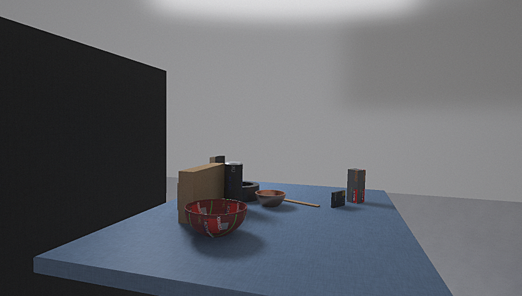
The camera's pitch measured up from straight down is 86 degrees.
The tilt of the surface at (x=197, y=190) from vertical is 0 degrees.
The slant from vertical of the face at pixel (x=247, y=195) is 0 degrees.
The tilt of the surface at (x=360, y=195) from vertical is 0 degrees.
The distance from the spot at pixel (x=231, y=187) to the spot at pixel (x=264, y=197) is 100 millimetres.
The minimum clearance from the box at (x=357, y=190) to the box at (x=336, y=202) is 47 millimetres.
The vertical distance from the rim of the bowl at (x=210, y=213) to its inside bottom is 52 millimetres.
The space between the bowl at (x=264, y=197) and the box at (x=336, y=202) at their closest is 137 millimetres.
